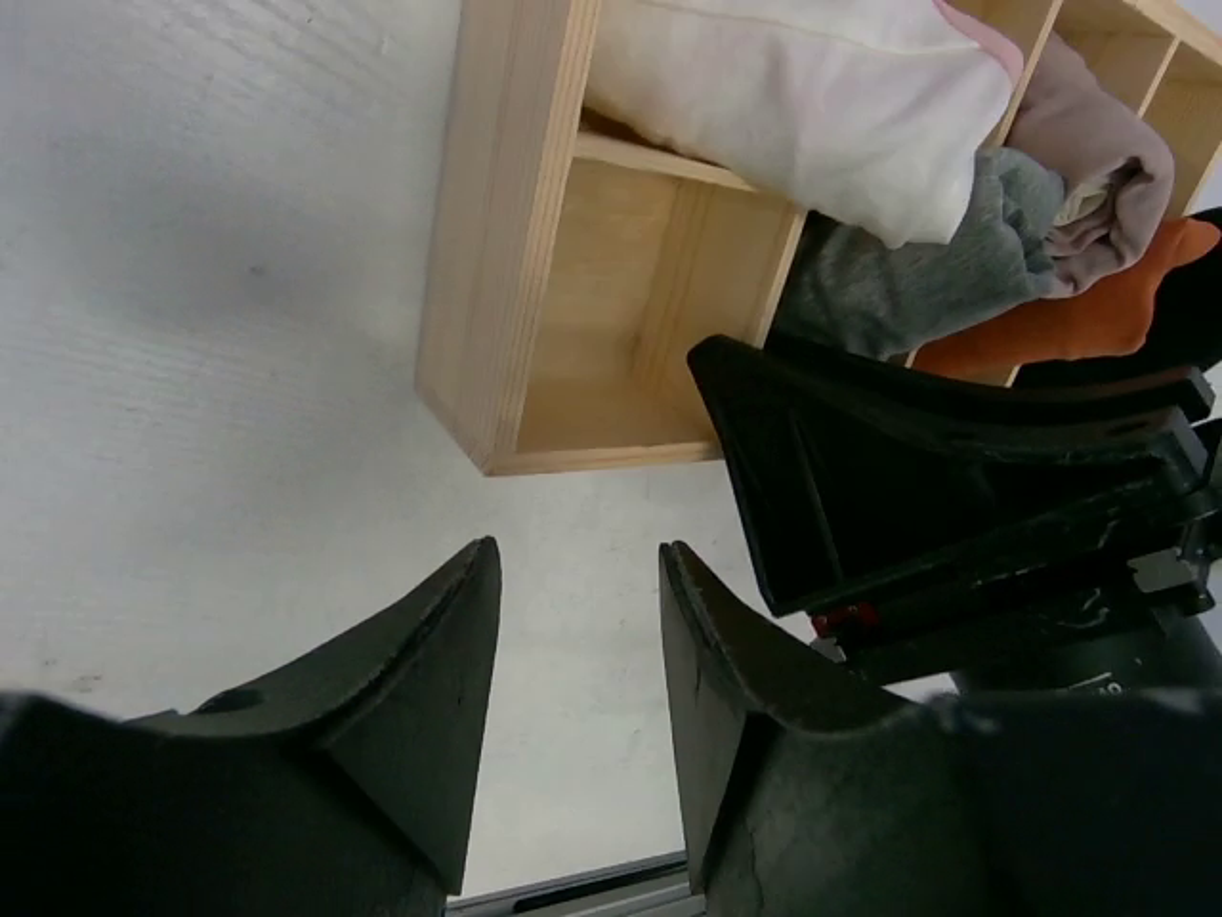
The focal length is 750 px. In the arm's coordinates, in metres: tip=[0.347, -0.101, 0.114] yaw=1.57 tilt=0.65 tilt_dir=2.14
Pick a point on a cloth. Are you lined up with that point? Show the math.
Cloth: at (863, 297)
Spot straight below the gripper: (478, 444)
Error right in the picture ≈ 0.111 m
Error up in the picture ≈ 0.023 m
Picture right, in the arm's axes = (cos(yaw), sin(yaw)) = (cos(1.57), sin(1.57)) = (0.001, 1.000)
Picture up, in the arm's axes = (-sin(yaw), cos(yaw)) = (-1.000, 0.001)
Move = error right * picture right + error up * picture up = 0.111 * (0.001, 1.000) + 0.023 * (-1.000, 0.001) = (-0.023, 0.111) m
Goal = tip + move = (0.347, -0.101) + (-0.023, 0.111) = (0.324, 0.010) m
Distance to move = sqrt((-0.023)^2 + 0.111^2) = 0.113 m
Lined up (within 0.02 m)? 0.113 >= 0.02, so no
